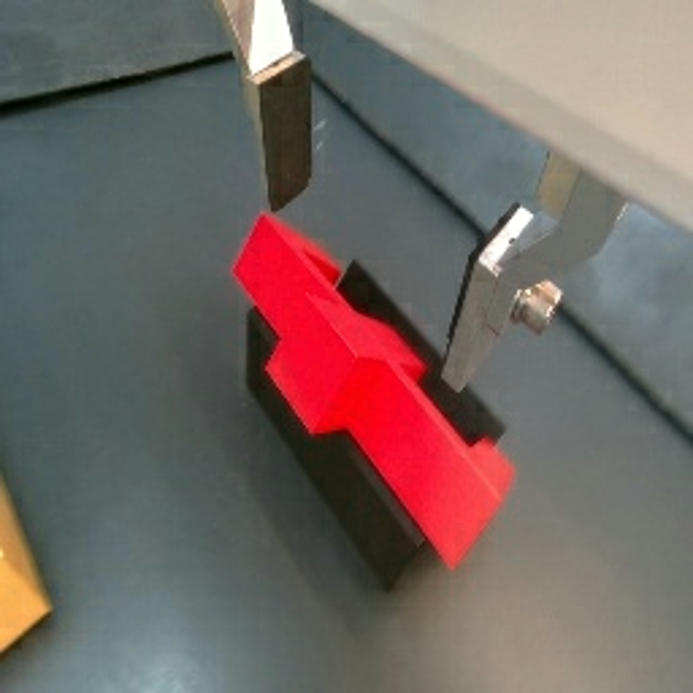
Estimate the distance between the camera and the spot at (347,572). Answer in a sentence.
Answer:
In this image, the depth of the spot at (347,572) is roughly 21.4 cm.
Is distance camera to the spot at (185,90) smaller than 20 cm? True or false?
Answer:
false
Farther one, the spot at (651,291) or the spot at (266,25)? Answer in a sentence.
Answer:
Depth comparison of the spot at (651,291) and the spot at (266,25): the farther is the spot at (651,291).
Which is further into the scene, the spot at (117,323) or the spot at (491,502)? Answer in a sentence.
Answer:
Between the spot at (117,323) and the spot at (491,502), the greater distance from the camera belongs to the spot at (117,323).
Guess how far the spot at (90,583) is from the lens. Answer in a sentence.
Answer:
The spot at (90,583) has a depth from the camera of 19.1 cm.
